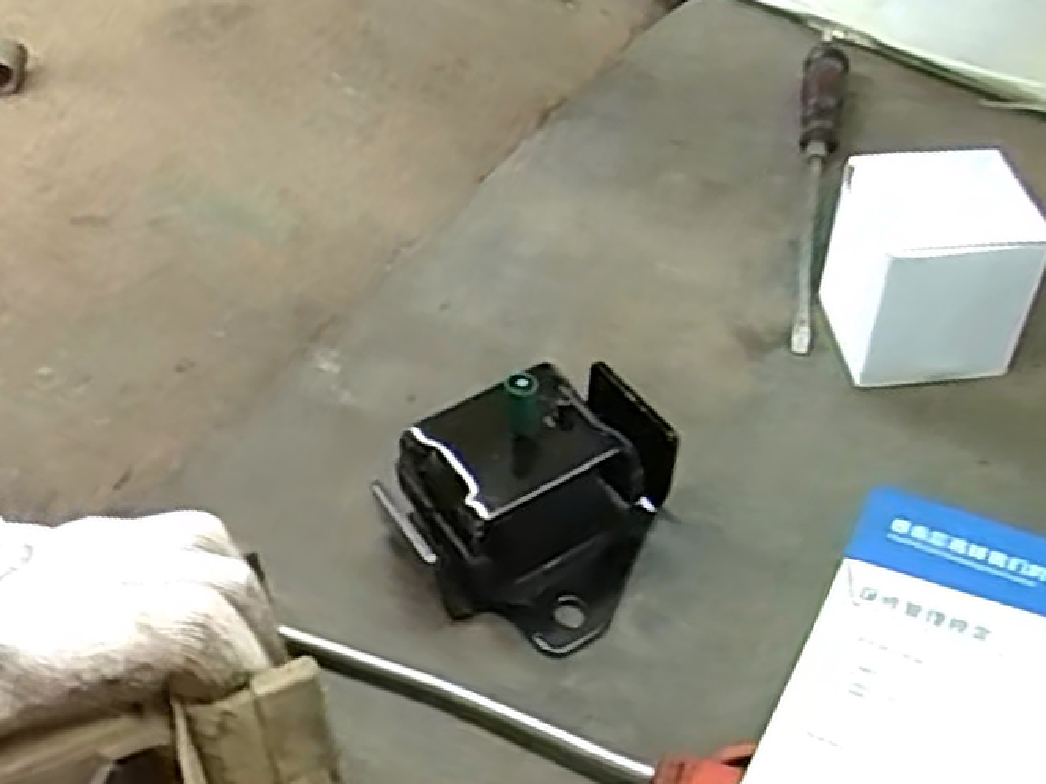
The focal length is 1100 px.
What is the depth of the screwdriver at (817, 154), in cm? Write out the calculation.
Edge pixels: (829, 41), (791, 353)
True size across the view ≈ 16.7 cm
Apparent size = sqrt((829 - 791)^2 + (353 - 41)^2) = 314 px
Distance = focal length * true size / apparent size = 1100 * 16.7 / 314 = 58.5 cm
